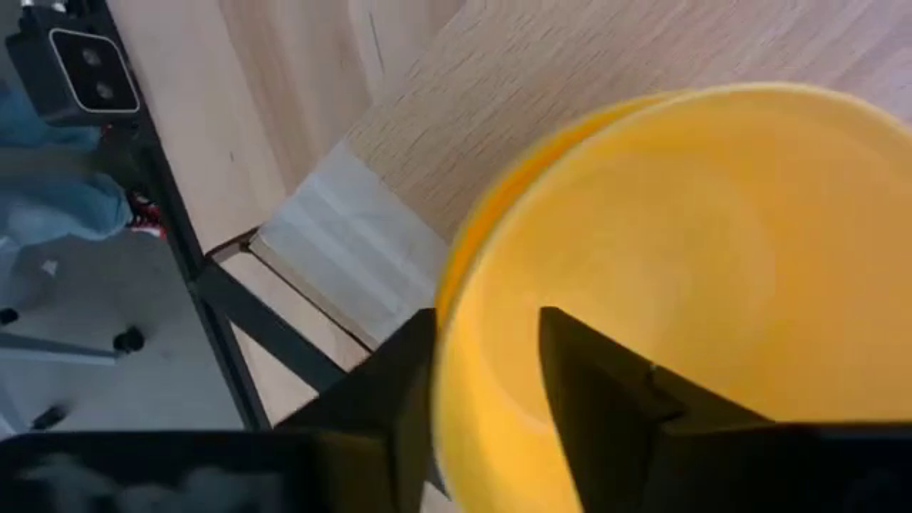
Getting the fingertips onto the yellow mini bowl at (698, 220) requires moving 6.1 centimeters to the right, 1.8 centimeters up and 3.6 centimeters forward.
